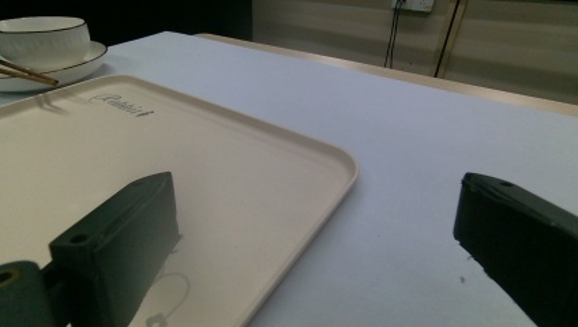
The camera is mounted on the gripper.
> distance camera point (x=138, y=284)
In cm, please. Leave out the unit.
7.2
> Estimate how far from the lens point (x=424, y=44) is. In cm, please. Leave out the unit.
136.9
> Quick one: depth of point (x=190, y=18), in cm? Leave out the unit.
108.0
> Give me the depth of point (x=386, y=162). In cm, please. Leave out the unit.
26.6
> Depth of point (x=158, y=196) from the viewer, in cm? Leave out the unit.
7.9
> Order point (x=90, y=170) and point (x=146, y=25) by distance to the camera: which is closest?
point (x=90, y=170)
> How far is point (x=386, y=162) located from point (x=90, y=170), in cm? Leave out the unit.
25.6
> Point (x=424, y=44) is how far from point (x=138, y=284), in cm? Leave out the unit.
157.2
